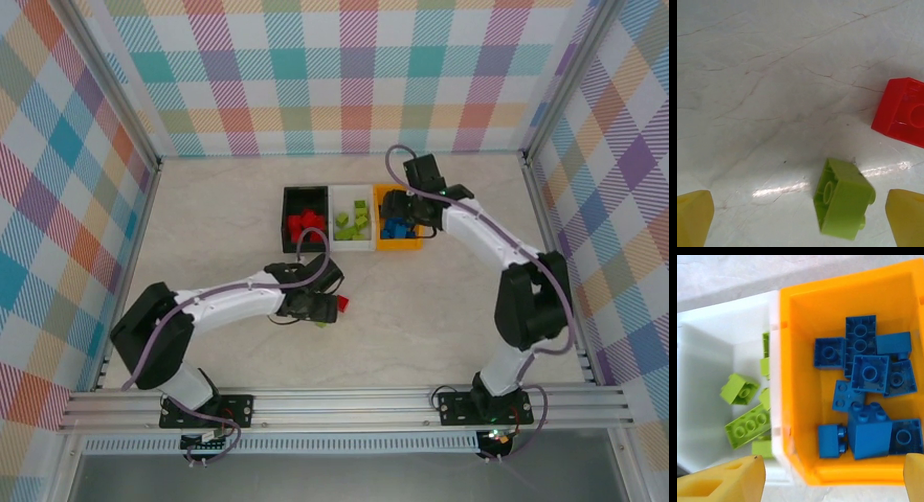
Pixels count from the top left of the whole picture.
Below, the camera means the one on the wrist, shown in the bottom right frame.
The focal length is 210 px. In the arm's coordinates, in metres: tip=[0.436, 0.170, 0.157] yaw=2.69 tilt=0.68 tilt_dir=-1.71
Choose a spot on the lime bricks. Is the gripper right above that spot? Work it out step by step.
Lime bricks: at (746, 425)
Where the gripper would land: (859, 445)
Gap right in the picture: about -0.135 m
Gap up in the picture: about 0.018 m
Picture right, in the arm's axes = (cos(yaw), sin(yaw)) = (cos(2.69), sin(2.69)) = (-0.900, 0.436)
Picture up, in the arm's axes = (-sin(yaw), cos(yaw)) = (-0.436, -0.900)
Move = gap right * picture right + gap up * picture up = -0.135 * (-0.900, 0.436) + 0.018 * (-0.436, -0.900) = (0.114, -0.075) m
New position = tip + move = (0.436, 0.170) + (0.114, -0.075) = (0.550, 0.095) m
Length of the move = sqrt(0.114^2 + (-0.075)^2) = 0.136 m
Lined up (within 0.02 m)? 0.136 >= 0.02, so no
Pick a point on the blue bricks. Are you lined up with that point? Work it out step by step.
Blue bricks: at (870, 374)
Where the gripper would land: (859, 445)
Gap right in the picture: about 0.012 m
Gap up in the picture: about 0.062 m
Picture right, in the arm's axes = (cos(yaw), sin(yaw)) = (cos(2.69), sin(2.69)) = (-0.900, 0.436)
Picture up, in the arm's axes = (-sin(yaw), cos(yaw)) = (-0.436, -0.900)
Move = gap right * picture right + gap up * picture up = 0.012 * (-0.900, 0.436) + 0.062 * (-0.436, -0.900) = (-0.038, -0.051) m
New position = tip + move = (0.436, 0.170) + (-0.038, -0.051) = (0.398, 0.119) m
Length of the move = sqrt((-0.038)^2 + (-0.051)^2) = 0.064 m
Lined up (within 0.02 m)? 0.064 >= 0.02, so no
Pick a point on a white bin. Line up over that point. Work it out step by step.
White bin: at (697, 363)
Where the gripper would land: (859, 445)
Gap right in the picture: about -0.168 m
Gap up in the picture: about 0.084 m
Picture right, in the arm's axes = (cos(yaw), sin(yaw)) = (cos(2.69), sin(2.69)) = (-0.900, 0.436)
Picture up, in the arm's axes = (-sin(yaw), cos(yaw)) = (-0.436, -0.900)
Move = gap right * picture right + gap up * picture up = -0.168 * (-0.900, 0.436) + 0.084 * (-0.436, -0.900) = (0.115, -0.149) m
New position = tip + move = (0.436, 0.170) + (0.115, -0.149) = (0.551, 0.021) m
Length of the move = sqrt(0.115^2 + (-0.149)^2) = 0.188 m
Lined up to begin with (within 0.02 m)? 0.188 >= 0.02, so no
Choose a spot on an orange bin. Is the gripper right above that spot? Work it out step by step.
Orange bin: at (795, 363)
Where the gripper would land: (859, 445)
Gap right in the picture: about -0.048 m
Gap up in the picture: about 0.069 m
Picture right, in the arm's axes = (cos(yaw), sin(yaw)) = (cos(2.69), sin(2.69)) = (-0.900, 0.436)
Picture up, in the arm's axes = (-sin(yaw), cos(yaw)) = (-0.436, -0.900)
Move = gap right * picture right + gap up * picture up = -0.048 * (-0.900, 0.436) + 0.069 * (-0.436, -0.900) = (0.013, -0.083) m
New position = tip + move = (0.436, 0.170) + (0.013, -0.083) = (0.449, 0.087) m
Length of the move = sqrt(0.013^2 + (-0.083)^2) = 0.084 m
Lined up (within 0.02 m)? 0.084 >= 0.02, so no
